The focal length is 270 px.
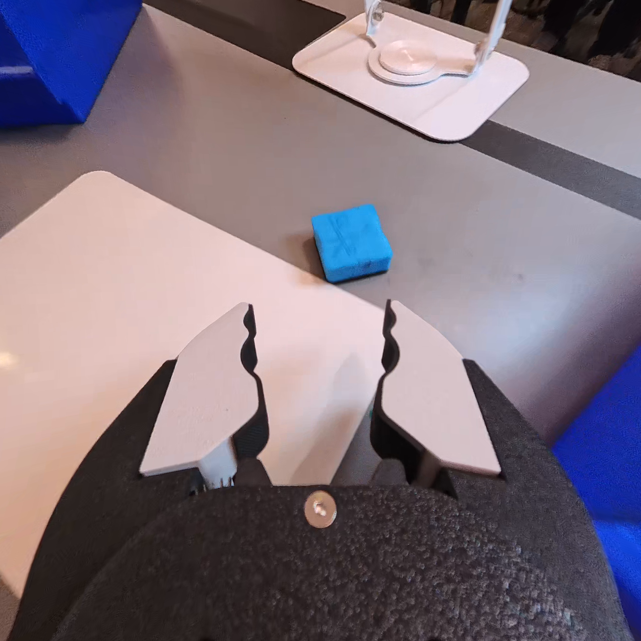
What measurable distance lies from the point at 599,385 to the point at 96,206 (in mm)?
401

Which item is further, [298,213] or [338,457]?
[298,213]

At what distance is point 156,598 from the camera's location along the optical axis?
40 mm

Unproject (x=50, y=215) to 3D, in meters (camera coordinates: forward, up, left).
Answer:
(0.232, 0.090, 0.233)

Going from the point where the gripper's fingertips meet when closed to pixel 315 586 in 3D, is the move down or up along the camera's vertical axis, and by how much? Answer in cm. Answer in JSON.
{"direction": "down", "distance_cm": 4.9}

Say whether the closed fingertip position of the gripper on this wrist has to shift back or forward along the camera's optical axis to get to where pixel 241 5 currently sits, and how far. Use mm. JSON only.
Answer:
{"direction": "forward", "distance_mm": 228}

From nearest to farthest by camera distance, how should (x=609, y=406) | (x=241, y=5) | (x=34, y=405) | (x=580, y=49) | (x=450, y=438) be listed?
(x=450, y=438)
(x=609, y=406)
(x=34, y=405)
(x=241, y=5)
(x=580, y=49)

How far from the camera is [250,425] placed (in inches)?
2.72

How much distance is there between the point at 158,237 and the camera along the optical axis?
0.22 m

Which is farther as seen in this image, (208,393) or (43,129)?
(43,129)

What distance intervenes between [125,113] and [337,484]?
40.6 cm

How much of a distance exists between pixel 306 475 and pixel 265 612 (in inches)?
4.81

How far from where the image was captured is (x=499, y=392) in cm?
7.8

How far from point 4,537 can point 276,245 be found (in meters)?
0.23

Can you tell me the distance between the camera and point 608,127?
257 mm

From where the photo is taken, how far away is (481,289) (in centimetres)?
19.5

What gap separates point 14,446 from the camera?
0.16 m

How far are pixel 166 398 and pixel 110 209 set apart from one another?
24.1 cm

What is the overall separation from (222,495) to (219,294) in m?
0.17

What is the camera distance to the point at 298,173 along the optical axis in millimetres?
246

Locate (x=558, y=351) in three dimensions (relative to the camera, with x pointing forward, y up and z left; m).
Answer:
(0.176, -0.020, -0.156)

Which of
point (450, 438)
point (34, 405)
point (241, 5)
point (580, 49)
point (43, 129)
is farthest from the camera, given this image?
point (580, 49)

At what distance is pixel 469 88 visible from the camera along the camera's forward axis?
28.0cm

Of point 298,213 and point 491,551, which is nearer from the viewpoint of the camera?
point 491,551

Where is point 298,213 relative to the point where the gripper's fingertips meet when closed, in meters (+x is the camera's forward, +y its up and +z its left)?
(0.083, 0.082, 0.019)

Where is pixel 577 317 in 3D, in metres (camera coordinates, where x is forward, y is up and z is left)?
(0.185, 0.002, -0.177)

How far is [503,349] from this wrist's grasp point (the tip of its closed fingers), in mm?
129
